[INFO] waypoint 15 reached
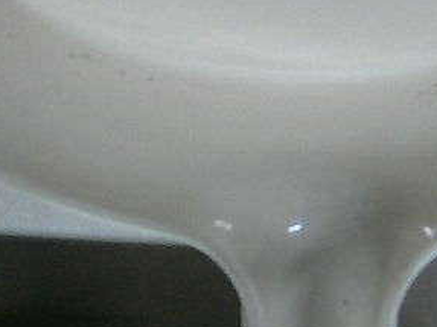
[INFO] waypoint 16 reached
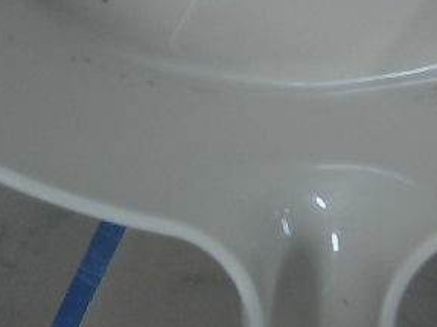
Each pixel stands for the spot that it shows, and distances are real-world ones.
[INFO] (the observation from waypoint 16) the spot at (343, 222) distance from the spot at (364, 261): 0.009 metres
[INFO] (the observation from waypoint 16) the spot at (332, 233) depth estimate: 0.143 metres
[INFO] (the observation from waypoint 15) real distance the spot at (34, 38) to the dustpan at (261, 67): 0.057 metres
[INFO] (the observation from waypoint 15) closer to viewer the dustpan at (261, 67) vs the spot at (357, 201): the spot at (357, 201)
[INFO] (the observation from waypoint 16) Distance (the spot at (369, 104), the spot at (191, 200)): 0.053 metres
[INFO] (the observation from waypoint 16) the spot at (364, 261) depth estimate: 0.138 metres
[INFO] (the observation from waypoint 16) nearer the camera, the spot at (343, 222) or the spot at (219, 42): the spot at (343, 222)
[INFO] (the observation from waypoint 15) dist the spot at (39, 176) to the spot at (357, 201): 0.066 metres
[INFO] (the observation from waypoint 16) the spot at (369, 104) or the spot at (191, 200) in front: the spot at (191, 200)
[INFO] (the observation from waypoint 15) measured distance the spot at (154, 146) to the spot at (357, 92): 0.052 metres
